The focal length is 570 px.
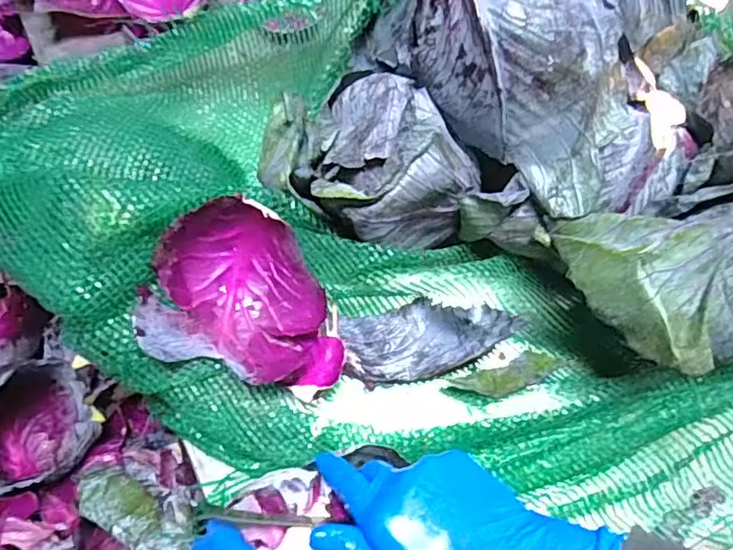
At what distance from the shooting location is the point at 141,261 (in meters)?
0.40

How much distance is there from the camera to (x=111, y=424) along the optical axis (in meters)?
0.60

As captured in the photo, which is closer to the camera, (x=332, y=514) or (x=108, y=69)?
(x=332, y=514)

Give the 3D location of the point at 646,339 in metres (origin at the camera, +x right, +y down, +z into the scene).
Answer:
(0.180, 0.041, 0.368)

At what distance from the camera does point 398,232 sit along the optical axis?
43.7 cm

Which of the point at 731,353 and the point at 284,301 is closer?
the point at 731,353

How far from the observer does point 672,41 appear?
17.35 inches

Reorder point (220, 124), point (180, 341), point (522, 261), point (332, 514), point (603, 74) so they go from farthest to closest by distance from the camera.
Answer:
point (220, 124)
point (522, 261)
point (180, 341)
point (603, 74)
point (332, 514)

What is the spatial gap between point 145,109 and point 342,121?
0.614 ft

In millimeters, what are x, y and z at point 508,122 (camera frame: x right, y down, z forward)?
(93, -100, 376)

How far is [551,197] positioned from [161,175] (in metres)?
0.29

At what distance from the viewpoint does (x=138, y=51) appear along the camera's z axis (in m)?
0.49

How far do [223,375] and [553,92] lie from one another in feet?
0.99

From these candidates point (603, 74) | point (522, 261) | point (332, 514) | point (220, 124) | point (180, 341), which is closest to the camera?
point (332, 514)

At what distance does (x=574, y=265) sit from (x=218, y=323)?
26.4 centimetres

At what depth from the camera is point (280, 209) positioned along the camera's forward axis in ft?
1.44

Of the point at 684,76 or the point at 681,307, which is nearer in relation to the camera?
the point at 681,307

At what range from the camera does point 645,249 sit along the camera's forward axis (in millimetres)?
368

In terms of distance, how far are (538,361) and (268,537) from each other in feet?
0.79

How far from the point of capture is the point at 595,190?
0.39 meters

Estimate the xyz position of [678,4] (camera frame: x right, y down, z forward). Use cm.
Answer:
(24.4, -21.1, 44.9)

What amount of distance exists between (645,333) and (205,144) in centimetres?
38.0

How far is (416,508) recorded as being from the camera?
0.996 ft
